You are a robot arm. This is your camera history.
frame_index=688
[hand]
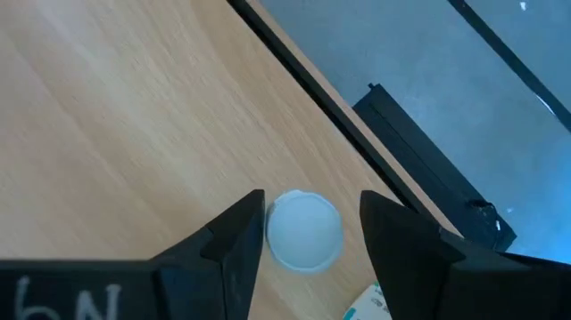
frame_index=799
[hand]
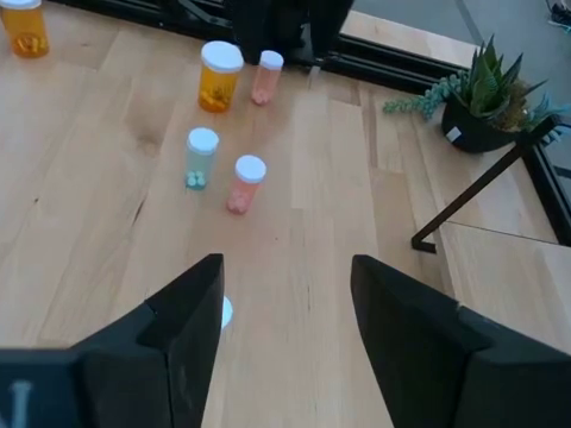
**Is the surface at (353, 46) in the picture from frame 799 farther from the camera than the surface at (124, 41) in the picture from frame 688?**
Yes

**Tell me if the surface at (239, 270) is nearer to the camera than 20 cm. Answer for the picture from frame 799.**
No

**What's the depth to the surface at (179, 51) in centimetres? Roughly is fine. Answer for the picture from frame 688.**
16

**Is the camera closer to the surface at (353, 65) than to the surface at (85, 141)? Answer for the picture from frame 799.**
No

